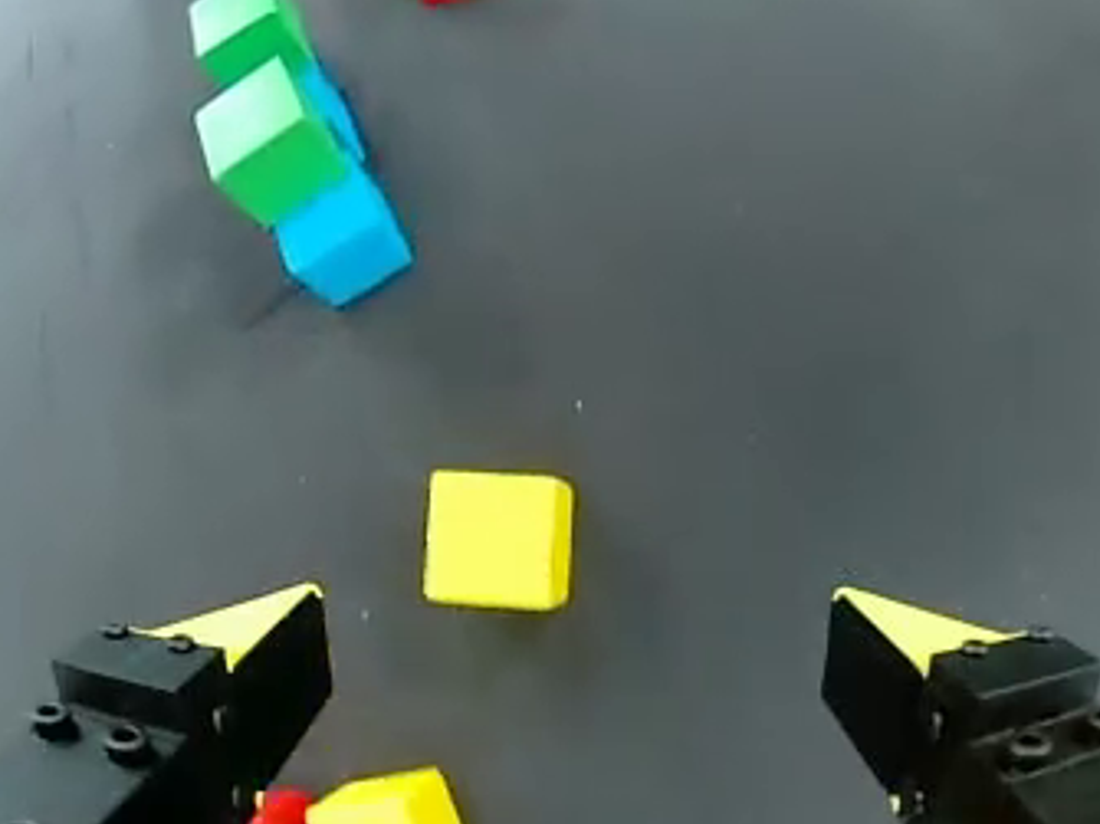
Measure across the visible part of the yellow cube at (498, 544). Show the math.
Actual span ≈ 3.1 cm
Edges: (495, 605), (503, 474)
Apparent span = √((503 - 495)² + (605 - 474)²) = 131 px
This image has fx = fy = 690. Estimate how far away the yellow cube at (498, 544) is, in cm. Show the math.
Distance = focal length × actual span / apparent span = 690 × 3.1 / 131 = 16.3 cm
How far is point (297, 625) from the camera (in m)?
0.10
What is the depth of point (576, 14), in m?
0.23
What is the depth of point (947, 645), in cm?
7.8
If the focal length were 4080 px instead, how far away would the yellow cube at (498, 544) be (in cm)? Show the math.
Distance = focal length × actual span / apparent span = 4080 × 3.1 / 131 = 96.5 cm
